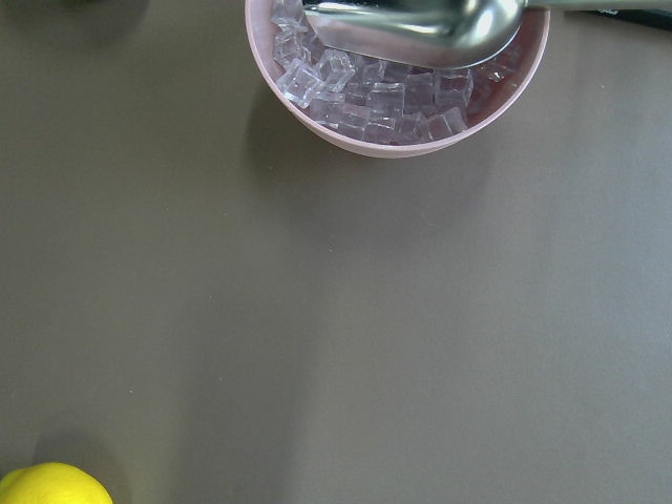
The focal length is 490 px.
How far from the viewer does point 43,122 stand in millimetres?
410

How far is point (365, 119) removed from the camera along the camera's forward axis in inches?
13.83

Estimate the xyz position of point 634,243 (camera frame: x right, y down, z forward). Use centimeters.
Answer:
(23.9, -0.6, 38.9)

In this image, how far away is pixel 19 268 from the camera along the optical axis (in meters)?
0.394

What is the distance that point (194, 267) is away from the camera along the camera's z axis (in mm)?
393

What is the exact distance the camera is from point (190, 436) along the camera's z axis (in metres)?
0.376

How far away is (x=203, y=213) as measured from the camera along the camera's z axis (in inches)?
15.67

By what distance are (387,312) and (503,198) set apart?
0.434ft

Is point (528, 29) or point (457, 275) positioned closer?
point (528, 29)

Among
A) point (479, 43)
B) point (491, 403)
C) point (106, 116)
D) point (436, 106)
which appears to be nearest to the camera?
point (479, 43)

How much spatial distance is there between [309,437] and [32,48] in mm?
404

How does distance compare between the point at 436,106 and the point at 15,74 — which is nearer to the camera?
the point at 436,106

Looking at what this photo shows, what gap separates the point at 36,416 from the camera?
0.379 m

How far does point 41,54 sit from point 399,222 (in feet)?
1.118

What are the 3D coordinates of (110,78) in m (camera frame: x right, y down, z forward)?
(-0.194, -0.147, 0.414)

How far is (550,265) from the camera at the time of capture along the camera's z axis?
15.27 inches

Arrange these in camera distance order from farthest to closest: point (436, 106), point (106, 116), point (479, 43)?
point (106, 116)
point (436, 106)
point (479, 43)

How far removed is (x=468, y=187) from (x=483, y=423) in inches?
7.34

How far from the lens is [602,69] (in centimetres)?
40.9

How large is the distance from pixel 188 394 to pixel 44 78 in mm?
296

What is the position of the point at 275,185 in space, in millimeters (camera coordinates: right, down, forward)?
(-51, -54, 400)

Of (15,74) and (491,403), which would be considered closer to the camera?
(491,403)

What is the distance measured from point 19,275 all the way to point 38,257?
2.1 cm
